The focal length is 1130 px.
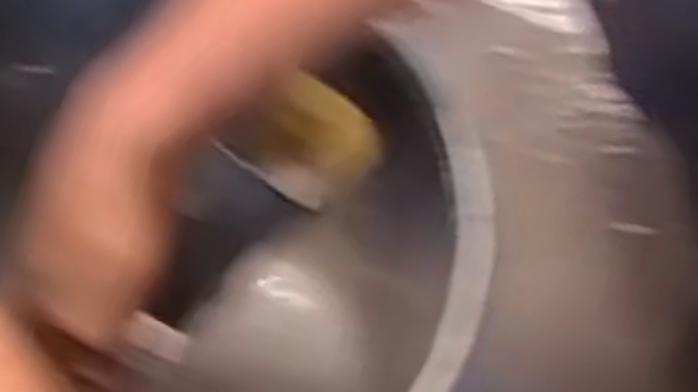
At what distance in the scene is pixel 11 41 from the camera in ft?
1.820

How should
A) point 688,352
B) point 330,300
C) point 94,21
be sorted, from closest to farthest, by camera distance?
point 94,21 → point 330,300 → point 688,352

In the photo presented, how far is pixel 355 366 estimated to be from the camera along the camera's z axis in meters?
0.703

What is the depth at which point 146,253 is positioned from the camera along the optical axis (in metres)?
0.432

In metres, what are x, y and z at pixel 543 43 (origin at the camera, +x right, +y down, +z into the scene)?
(0.151, -0.120, 0.920)

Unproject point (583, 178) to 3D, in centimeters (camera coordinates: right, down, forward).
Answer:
(17.8, -1.2, 89.0)

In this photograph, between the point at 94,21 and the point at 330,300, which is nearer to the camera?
the point at 94,21

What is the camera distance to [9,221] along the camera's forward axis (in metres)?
0.605

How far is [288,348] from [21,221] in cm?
17.9

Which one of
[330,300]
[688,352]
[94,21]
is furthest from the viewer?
[688,352]

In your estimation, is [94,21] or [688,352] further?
[688,352]

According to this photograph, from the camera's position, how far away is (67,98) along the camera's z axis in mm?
595

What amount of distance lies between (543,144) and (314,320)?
0.291 meters

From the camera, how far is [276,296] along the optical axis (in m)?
0.698

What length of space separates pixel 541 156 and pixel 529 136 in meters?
0.019

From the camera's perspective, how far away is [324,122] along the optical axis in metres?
0.464

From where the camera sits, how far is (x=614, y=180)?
2.916 feet

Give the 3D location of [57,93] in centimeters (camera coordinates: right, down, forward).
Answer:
(-15.4, -5.4, 58.7)

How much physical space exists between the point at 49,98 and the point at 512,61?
1.450 ft

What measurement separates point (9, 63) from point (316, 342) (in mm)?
254

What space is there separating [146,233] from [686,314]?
0.520 m

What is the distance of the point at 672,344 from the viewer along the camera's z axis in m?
0.822
